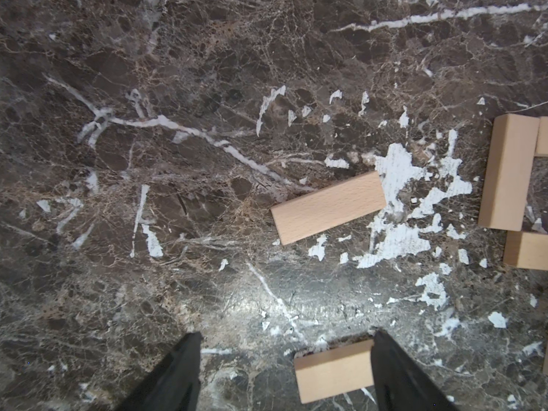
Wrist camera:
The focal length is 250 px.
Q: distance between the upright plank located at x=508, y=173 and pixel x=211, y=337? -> I get 280 millimeters.
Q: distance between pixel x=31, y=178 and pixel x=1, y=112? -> I get 49 millimeters.
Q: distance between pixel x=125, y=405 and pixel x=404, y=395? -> I get 77 millimeters.
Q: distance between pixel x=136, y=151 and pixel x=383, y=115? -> I get 200 millimeters.
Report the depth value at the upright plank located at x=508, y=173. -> Roughly 197 millimeters.
